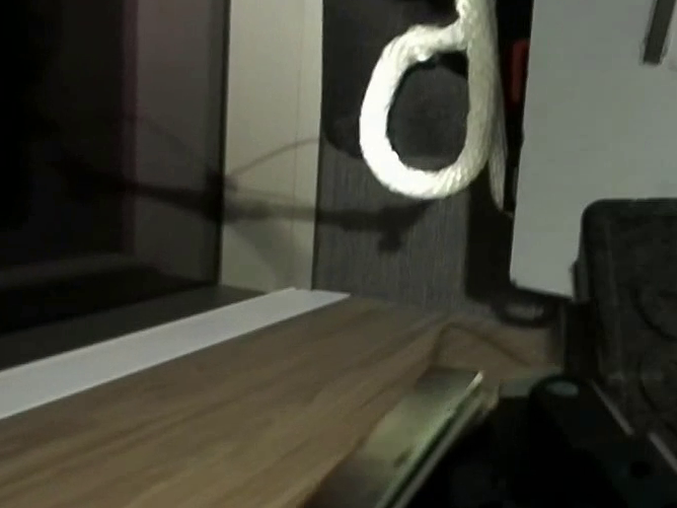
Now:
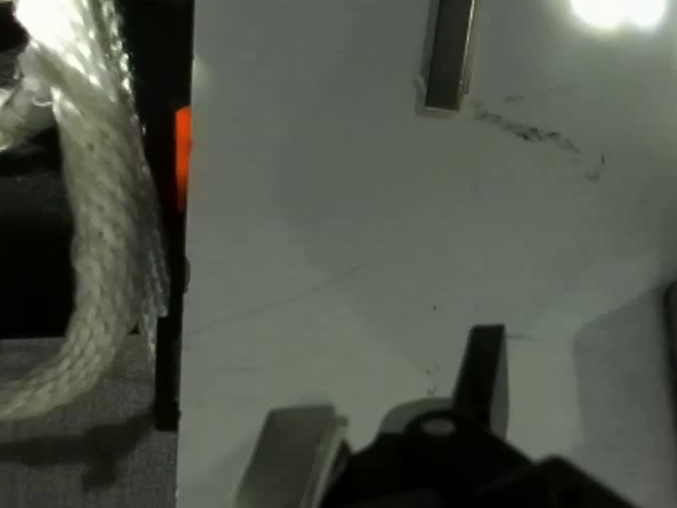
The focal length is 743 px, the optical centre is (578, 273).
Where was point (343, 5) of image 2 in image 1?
[606, 2]
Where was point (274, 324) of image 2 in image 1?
[561, 167]
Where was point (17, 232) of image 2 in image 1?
[430, 101]
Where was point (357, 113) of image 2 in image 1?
[609, 62]
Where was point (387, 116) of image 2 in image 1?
[624, 65]
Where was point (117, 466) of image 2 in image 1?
[401, 238]
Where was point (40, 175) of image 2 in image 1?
[441, 71]
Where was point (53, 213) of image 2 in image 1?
[447, 92]
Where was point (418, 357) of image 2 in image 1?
[628, 191]
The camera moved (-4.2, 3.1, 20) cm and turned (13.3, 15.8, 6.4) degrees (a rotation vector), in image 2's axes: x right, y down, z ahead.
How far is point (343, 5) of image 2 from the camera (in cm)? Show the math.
In image 1: (606, 2)
Lens distortion: small
Without the rotation = (606, 2) rotated by (-13.3, -15.8, -6.4) degrees = (381, 190)
Parallax in y = 190 - 5 = 185 px
Pixels from centre = 190 - 273 = -83 px
Depth = (focal length * move down - pixels from centre * move ahead) / parallax = (743 * 3.1 - (-83) * 20) / 185 = (2303.3 - (-1660)) / 185 = 3963.3 / 185 = 21.4 cm
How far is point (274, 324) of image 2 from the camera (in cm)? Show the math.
In image 1: (561, 167)
Lens distortion: small
Without the rotation = (561, 167) rotated by (-13.3, -15.8, -6.4) degrees = (347, 355)
Parallax in x = 347 - 274 = 73 px
Pixels from centre = 347 - 578 = -231 px
Depth = (focal length * move right - pixels from centre * move ahead) / parallax = (743 * (-4.2) - (-231) * 20) / 73 = (-3120.6 - (-4620)) / 73 = 1499.4 / 73 = 20.5 cm
